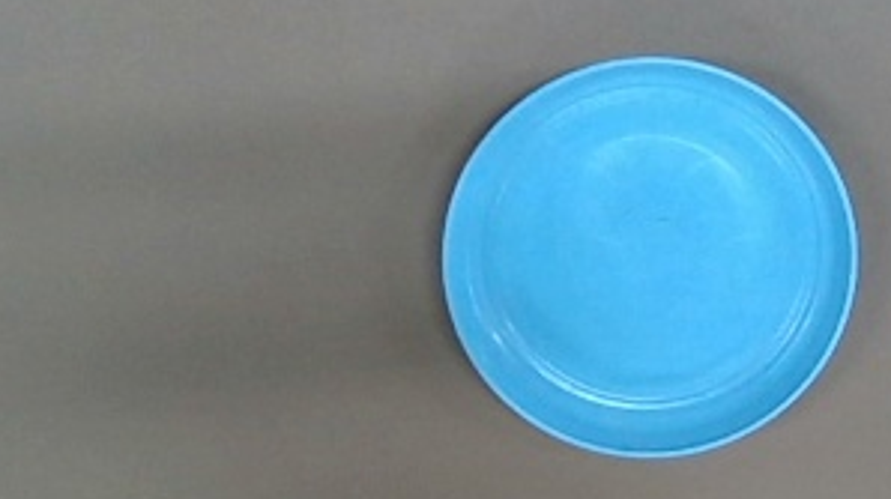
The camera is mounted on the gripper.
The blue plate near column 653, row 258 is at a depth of 56.9 centimeters.
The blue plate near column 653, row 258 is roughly 19.8 centimeters across.
